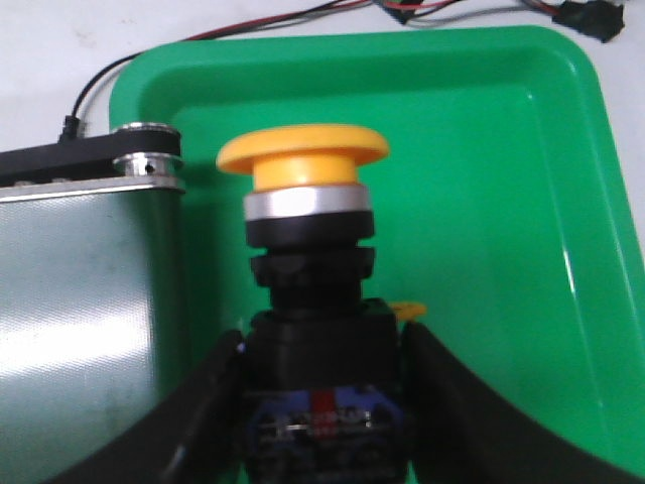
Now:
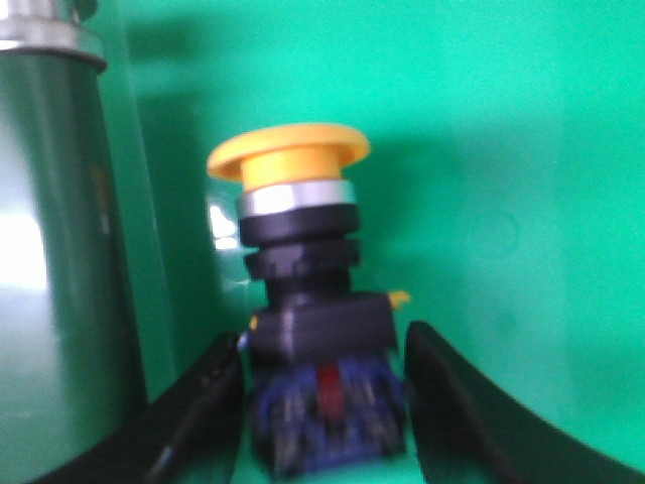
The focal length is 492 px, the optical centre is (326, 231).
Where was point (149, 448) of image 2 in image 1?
on the gripper
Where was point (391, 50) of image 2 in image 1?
hidden
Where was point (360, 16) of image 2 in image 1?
hidden
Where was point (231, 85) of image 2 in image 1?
[240, 200]
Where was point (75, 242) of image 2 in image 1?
[173, 275]
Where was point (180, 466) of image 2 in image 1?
on the gripper
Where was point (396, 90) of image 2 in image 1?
hidden
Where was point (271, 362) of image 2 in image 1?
moved
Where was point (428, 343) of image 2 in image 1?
on the gripper
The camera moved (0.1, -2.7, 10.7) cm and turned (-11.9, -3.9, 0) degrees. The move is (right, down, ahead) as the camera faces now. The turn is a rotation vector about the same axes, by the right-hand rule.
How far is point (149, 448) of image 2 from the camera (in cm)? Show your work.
In image 1: it moves with the camera, so can't triangulate
Depth ≈ 7.0 cm
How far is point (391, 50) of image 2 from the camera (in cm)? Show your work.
In image 1: hidden, so can't triangulate
Depth ≈ 16.0 cm
